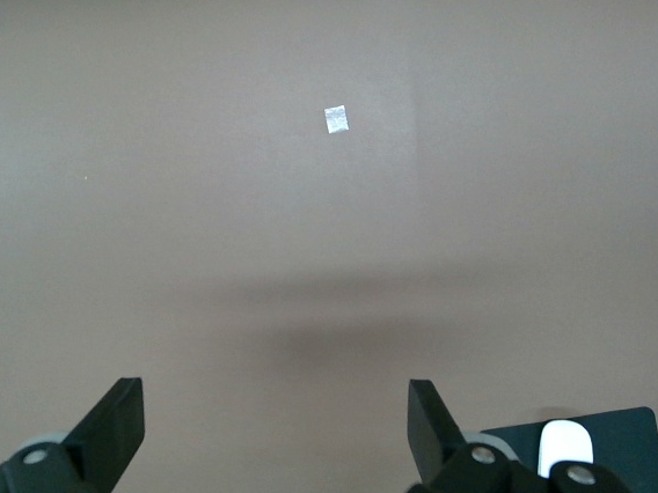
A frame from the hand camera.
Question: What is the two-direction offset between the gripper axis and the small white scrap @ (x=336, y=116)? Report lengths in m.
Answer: right by 0.047 / up by 0.153

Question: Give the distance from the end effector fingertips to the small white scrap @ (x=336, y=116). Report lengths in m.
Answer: 0.417

